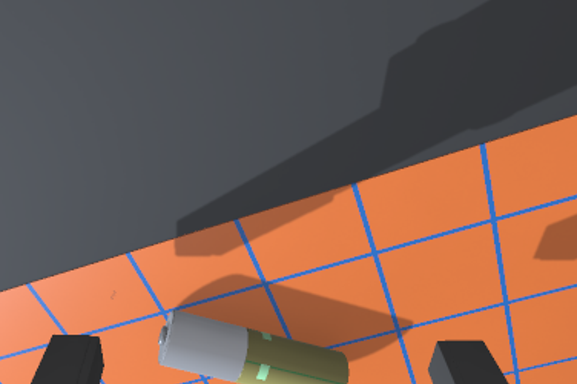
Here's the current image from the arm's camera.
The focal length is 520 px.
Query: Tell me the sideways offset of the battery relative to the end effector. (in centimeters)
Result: 0.3 to the left
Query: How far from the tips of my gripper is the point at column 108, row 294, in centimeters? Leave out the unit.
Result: 4.6
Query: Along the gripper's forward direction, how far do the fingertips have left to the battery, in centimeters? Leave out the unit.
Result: 0.7
